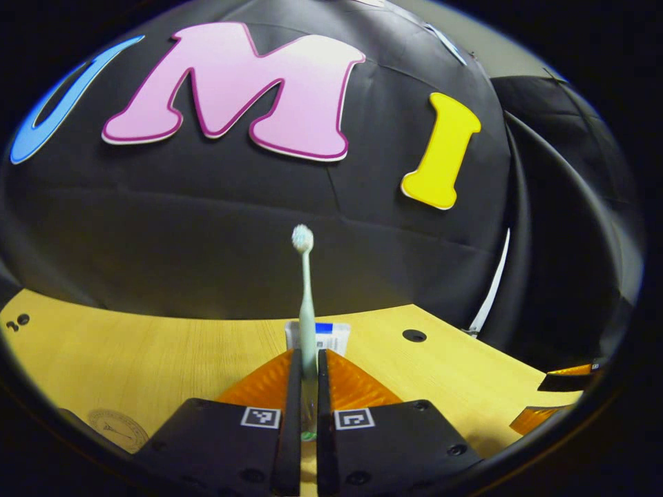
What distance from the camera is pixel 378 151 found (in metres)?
0.327

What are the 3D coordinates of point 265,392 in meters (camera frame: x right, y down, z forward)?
(-0.029, 0.076, 0.078)

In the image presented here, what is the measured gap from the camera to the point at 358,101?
0.280 meters

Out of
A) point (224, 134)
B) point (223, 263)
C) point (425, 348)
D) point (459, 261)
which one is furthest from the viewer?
point (459, 261)

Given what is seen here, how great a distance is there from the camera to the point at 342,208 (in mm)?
339

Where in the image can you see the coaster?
(114, 427)

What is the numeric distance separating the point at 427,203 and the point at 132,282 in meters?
0.561

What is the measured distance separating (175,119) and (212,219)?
6.75 inches

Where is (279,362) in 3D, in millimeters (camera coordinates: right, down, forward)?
(-29, 77, 111)

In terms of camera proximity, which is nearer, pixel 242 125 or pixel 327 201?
pixel 242 125

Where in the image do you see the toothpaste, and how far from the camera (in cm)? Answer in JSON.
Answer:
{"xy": [328, 337], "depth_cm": 14.5}

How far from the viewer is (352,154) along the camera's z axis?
0.311m

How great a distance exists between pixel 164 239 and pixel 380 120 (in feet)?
1.304

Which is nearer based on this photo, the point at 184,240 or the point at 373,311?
the point at 184,240

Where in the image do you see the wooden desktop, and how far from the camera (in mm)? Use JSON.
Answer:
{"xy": [147, 359], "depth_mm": 178}

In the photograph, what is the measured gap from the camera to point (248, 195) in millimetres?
272

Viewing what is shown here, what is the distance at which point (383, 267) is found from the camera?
428mm

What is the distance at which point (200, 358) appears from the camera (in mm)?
236

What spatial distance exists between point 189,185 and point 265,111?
15.3 centimetres

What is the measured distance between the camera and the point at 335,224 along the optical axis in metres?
0.345
